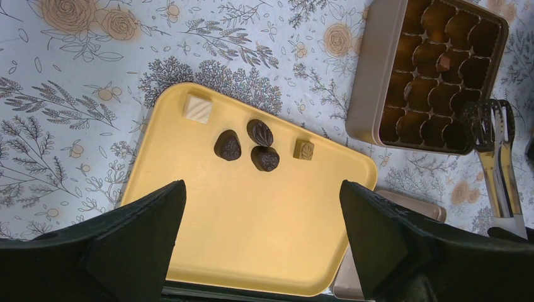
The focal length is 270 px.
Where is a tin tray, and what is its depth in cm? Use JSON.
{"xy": [262, 241], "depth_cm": 35.7}
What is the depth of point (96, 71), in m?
0.253
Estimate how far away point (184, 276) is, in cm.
32.5
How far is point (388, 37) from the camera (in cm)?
30.2
